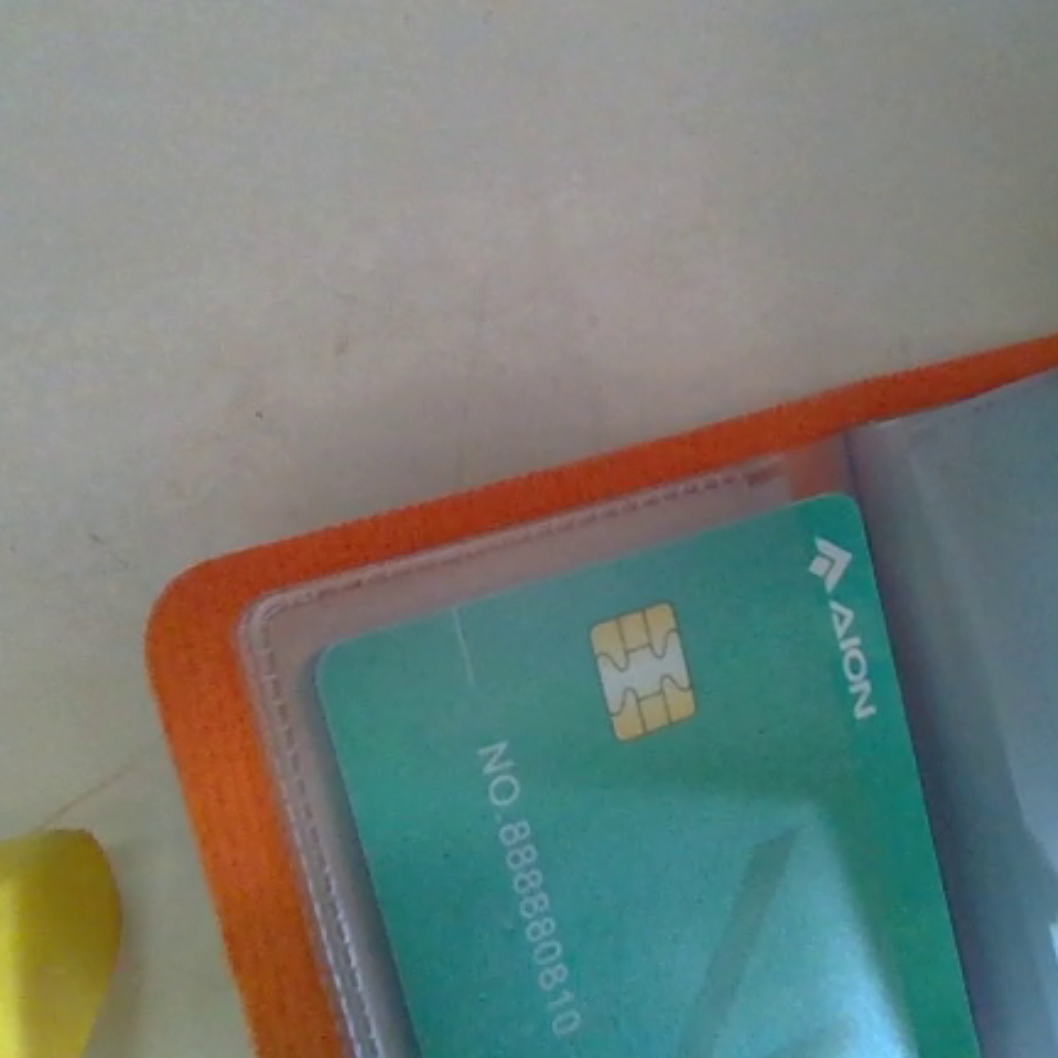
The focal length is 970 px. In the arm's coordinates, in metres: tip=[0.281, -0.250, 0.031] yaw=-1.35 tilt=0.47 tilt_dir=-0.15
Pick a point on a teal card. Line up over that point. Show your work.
Teal card: at (651, 892)
Spot straight below the gripper: (594, 878)
Offset right in the picture ≈ 0.004 m
Offset up in the picture ≈ 0.000 m
Picture right, in the arm's axes = (cos(yaw), sin(yaw)) = (cos(-1.35), sin(-1.35)) = (0.219, -0.976)
Picture up, in the arm's axes = (-sin(yaw), cos(yaw)) = (0.976, 0.219)
Move = offset right × picture right + offset up × picture up = 0.004 × (0.219, -0.976) + 0.000 × (0.976, 0.219) = (0.001, -0.004) m
Goal = tip + move = (0.281, -0.250) + (0.001, -0.004) = (0.282, -0.254) m
Length of the move = √(0.001² + (-0.004)²) = 0.004 m
Lined up before moving (within 0.02 m)? 0.004 < 0.02, so yes
